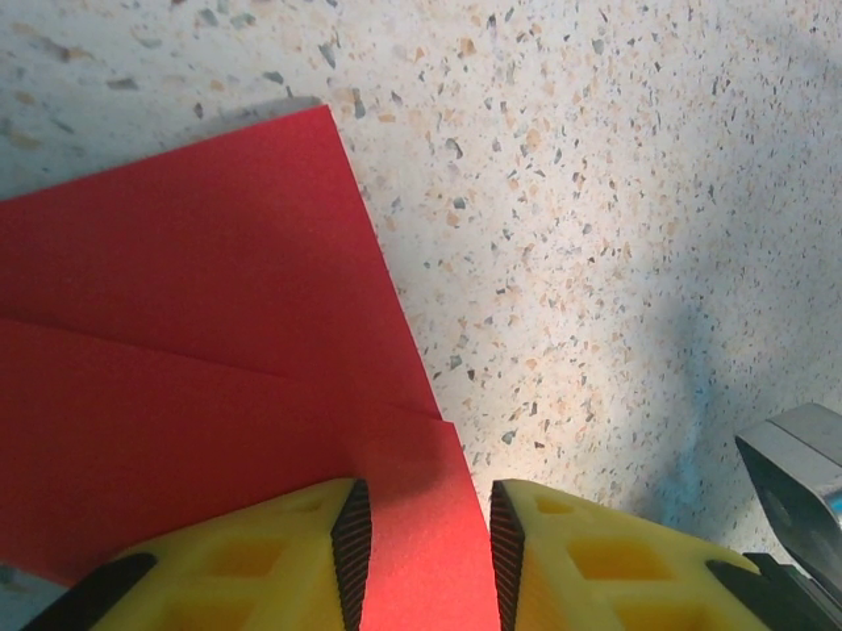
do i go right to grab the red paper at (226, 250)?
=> no
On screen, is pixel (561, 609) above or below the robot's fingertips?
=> below
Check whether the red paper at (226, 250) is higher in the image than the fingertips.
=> yes
